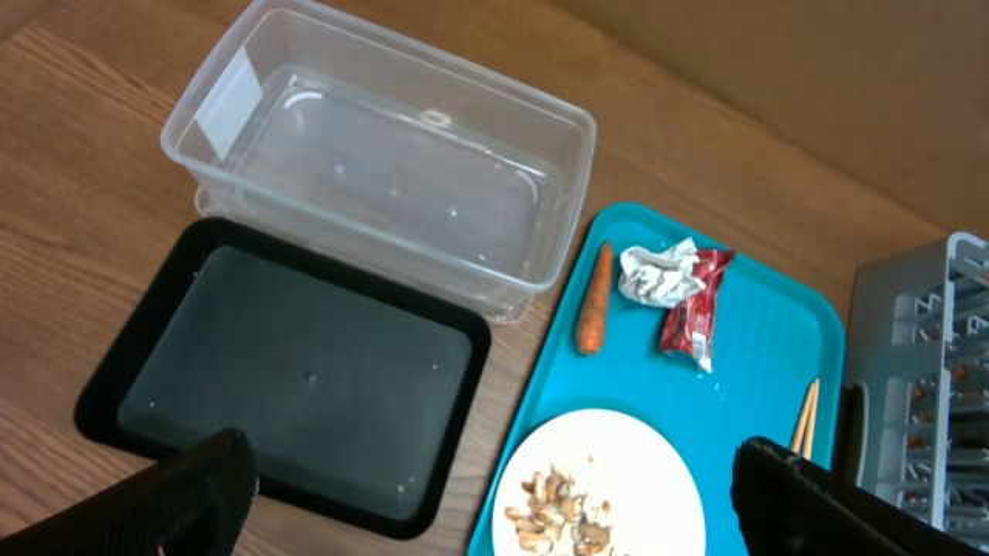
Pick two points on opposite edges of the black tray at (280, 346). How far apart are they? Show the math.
Real span ~ 27.5 cm
Opposite edges: (129, 320), (461, 427)
Span in the image = sqrt((461 - 129)**2 + (427 - 320)**2) = 349 px
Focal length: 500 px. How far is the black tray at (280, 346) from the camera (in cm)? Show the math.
Depth = focal length * real span / span in the image = 500 * 27.5 / 349 = 39.4 cm
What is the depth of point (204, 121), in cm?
40.5
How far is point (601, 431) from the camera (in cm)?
45.6
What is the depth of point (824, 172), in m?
0.65
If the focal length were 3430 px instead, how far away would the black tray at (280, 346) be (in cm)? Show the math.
Depth = focal length * real span / span in the image = 3430 * 27.5 / 349 = 270.3 cm
